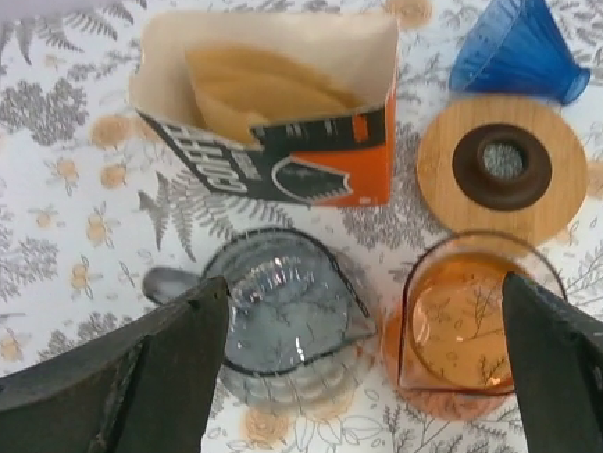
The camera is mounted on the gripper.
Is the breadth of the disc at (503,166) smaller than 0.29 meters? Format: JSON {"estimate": true}
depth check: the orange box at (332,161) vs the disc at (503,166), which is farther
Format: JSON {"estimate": "disc"}
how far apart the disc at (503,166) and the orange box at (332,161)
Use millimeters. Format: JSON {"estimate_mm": 134}
